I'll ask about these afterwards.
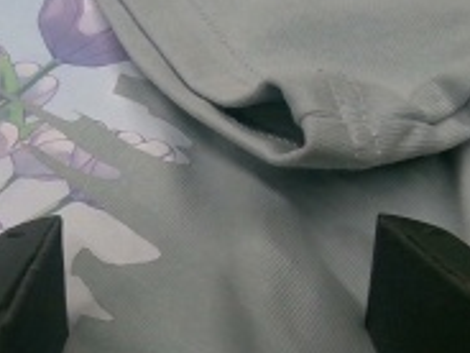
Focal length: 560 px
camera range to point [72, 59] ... 14.2 cm
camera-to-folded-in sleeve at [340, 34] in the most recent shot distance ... 12.7 cm
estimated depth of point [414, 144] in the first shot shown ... 10.2 cm
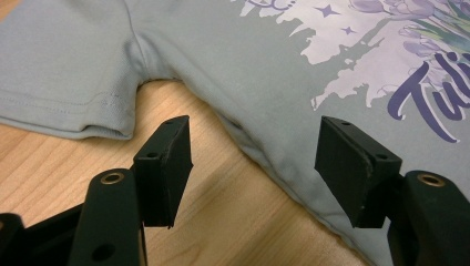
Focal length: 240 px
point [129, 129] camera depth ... 13.1 cm
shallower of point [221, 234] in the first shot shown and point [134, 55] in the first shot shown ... point [221, 234] in the first shot shown
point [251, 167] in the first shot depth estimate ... 10.7 cm
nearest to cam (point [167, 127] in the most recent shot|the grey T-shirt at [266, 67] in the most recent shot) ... point [167, 127] in the most recent shot
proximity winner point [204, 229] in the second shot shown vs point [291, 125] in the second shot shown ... point [204, 229] in the second shot shown
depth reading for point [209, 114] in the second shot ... 13.7 cm
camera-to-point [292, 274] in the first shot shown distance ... 9.3 cm
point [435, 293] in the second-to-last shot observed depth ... 7.7 cm
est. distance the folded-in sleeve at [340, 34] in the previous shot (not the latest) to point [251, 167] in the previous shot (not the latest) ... 4.0 cm
